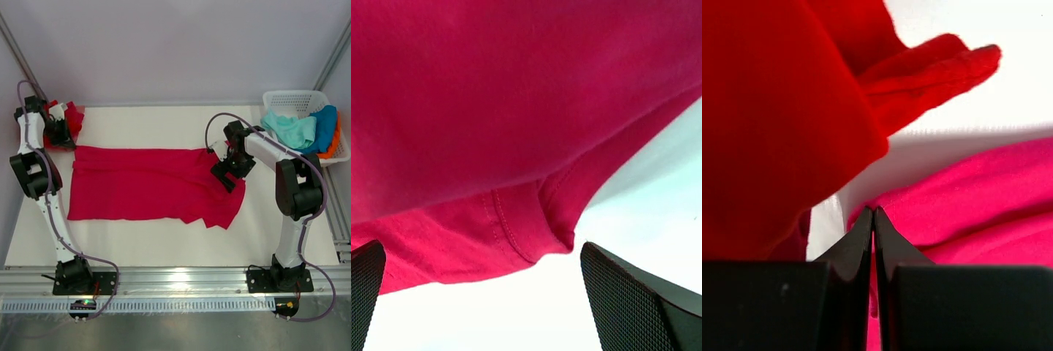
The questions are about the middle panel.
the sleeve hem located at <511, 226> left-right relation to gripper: right
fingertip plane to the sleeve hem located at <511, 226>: 11 millimeters
